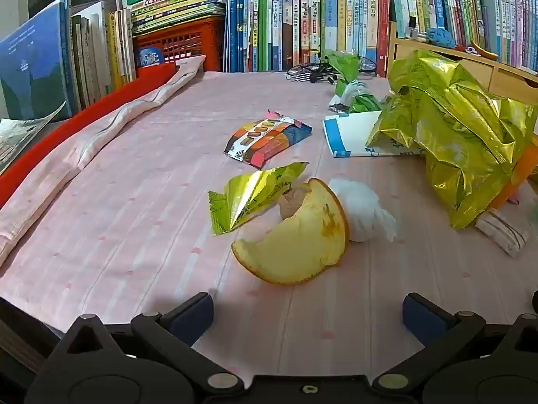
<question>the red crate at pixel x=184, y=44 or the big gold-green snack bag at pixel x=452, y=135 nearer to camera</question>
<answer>The big gold-green snack bag.</answer>
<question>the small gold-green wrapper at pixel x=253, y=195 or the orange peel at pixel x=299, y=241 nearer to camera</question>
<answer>The orange peel.</answer>
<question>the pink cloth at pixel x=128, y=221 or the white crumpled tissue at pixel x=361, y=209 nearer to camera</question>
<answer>The white crumpled tissue.</answer>
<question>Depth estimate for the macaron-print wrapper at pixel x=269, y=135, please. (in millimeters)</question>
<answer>263 millimeters.</answer>
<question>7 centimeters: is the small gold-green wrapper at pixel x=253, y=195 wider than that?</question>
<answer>No.</answer>
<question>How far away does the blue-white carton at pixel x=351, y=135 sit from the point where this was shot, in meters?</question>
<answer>0.277 meters.</answer>
